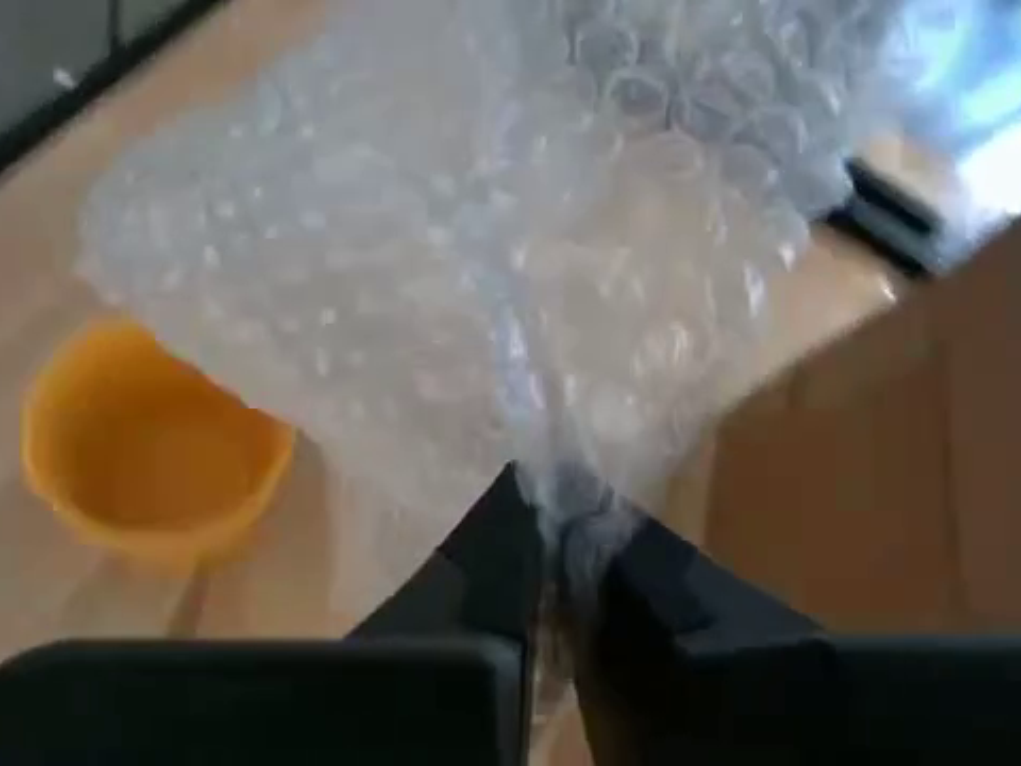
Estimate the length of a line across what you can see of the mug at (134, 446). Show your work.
Real size ≈ 9.1 cm
Endpoints: (34, 379), (252, 526)
Size in pixels = √((252 − 34)² + (526 − 379)²) = 263 px
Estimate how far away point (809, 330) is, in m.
0.50
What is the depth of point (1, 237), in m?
0.34
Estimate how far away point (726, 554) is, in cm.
37.5
